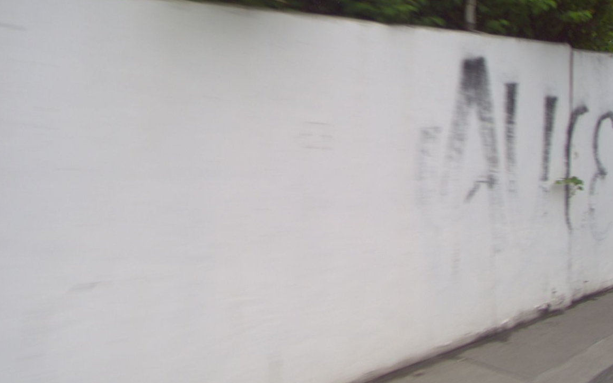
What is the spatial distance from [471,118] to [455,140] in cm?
32

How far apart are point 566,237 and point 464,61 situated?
2610mm

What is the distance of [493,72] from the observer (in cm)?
467

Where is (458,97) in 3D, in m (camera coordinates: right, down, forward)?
(1.24, -0.74, 4.30)

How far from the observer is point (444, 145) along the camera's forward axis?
420 centimetres

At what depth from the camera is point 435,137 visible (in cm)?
413

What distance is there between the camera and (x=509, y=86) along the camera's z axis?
16.1ft

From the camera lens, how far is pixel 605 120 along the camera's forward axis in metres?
6.56

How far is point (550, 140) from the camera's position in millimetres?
5487

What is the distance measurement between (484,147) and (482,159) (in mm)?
106

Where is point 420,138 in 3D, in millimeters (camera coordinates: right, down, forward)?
(868, -388, 3991)

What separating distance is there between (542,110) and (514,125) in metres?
0.66

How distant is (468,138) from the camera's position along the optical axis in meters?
4.46

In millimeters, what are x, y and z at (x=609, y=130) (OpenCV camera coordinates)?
(3841, -754, 6663)

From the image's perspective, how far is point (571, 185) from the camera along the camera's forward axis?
5886 mm

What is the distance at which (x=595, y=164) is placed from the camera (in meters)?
6.36
